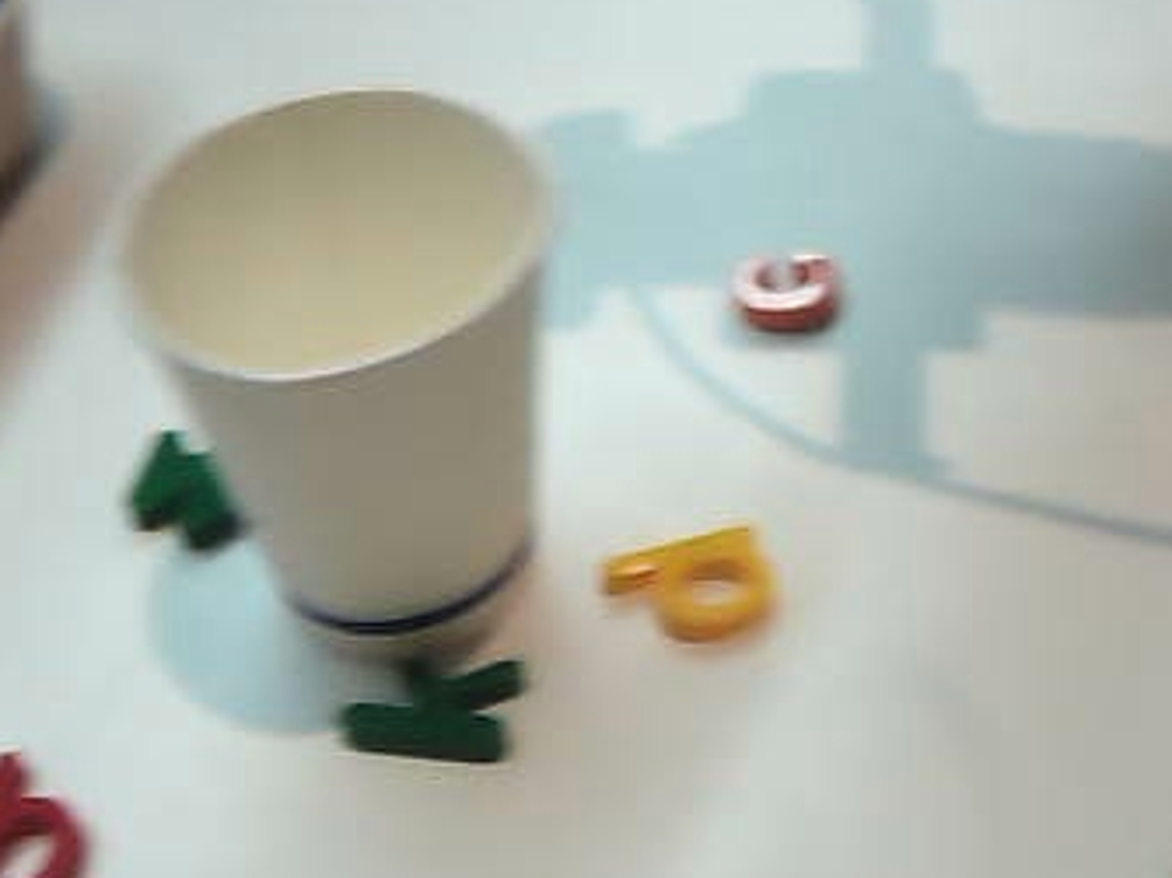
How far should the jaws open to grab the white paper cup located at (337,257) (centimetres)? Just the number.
5.9
